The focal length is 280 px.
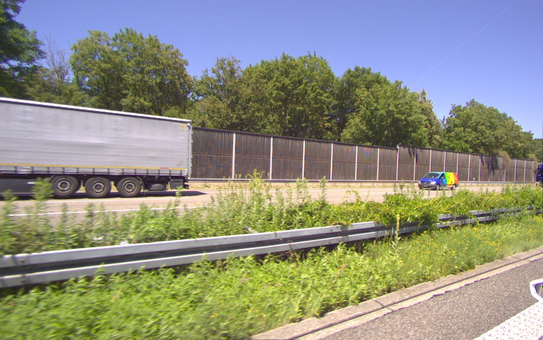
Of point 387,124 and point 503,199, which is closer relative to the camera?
point 503,199

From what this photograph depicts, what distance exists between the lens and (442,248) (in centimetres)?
467

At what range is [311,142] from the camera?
30.2 m

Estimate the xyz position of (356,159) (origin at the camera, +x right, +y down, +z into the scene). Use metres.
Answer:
(10.11, -1.49, 33.97)

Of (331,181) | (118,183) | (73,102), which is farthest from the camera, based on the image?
(73,102)

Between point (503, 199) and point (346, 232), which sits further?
point (503, 199)

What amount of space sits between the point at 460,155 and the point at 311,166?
32.8 metres

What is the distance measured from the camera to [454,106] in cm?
5150

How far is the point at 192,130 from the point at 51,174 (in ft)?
21.6

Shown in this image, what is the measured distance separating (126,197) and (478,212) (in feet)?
44.1

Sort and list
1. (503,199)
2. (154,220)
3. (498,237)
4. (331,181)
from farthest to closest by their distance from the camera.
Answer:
(331,181) > (503,199) > (498,237) > (154,220)

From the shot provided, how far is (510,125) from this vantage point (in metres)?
63.1

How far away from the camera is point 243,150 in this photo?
85.5ft

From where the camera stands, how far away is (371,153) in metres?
35.4

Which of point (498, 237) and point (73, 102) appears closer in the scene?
point (498, 237)

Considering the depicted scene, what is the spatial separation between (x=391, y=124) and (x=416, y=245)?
38536 millimetres

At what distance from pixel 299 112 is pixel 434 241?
2583 cm

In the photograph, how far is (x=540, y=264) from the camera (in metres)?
4.85

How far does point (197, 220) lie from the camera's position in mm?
3750

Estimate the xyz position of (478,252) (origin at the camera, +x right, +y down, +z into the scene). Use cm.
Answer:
(367, 139, 498)

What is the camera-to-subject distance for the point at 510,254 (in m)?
5.51

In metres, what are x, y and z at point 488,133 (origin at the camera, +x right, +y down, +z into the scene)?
(41.96, -7.21, 54.32)

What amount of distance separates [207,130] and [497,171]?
6092cm
